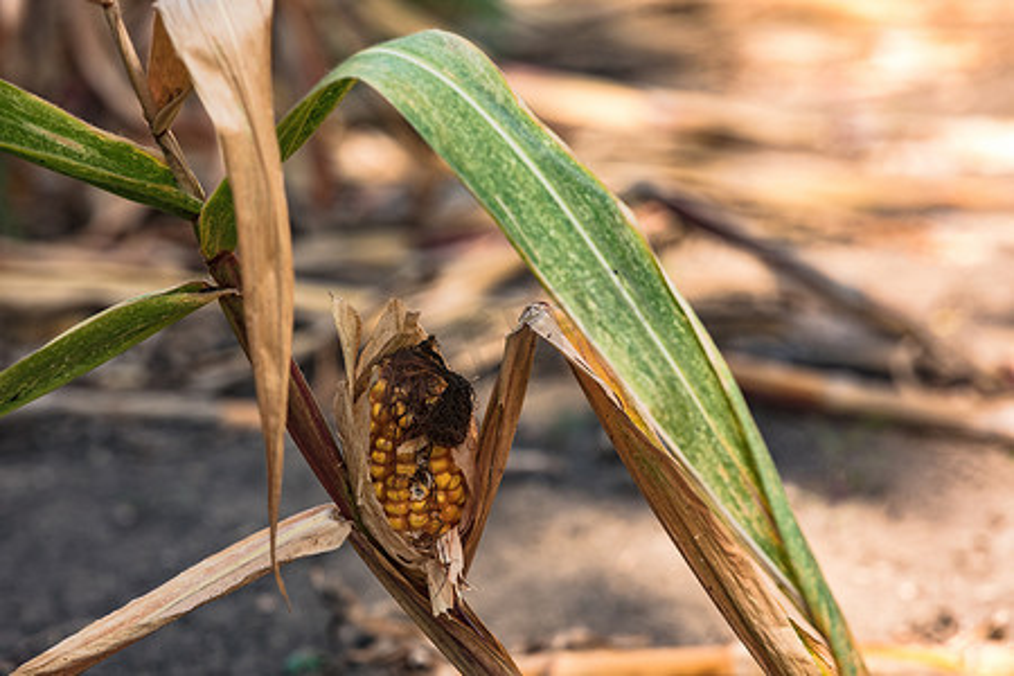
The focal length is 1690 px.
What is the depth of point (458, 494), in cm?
66.0
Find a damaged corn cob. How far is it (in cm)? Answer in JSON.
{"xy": [408, 447], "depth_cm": 64.3}
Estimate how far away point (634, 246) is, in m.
0.563
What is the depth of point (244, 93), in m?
0.530
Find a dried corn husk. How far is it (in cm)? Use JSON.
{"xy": [357, 451], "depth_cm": 63.6}
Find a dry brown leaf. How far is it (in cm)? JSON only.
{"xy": [499, 433], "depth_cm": 64.9}
